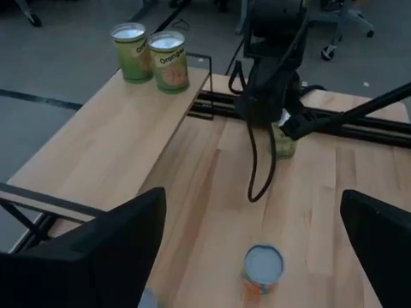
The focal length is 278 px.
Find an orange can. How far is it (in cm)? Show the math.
Location: (263, 269)
Edges: (244, 268), (283, 268)
Size in pixels = 283 - 244 = 39 px
Physical size ≈ 6.1 cm
Distance = focal length * physical size / size in pixels = 278 * 6.1 / 39 = 43.5 cm
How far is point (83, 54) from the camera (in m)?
2.617
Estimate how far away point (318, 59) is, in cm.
256.3
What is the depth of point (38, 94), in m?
2.210
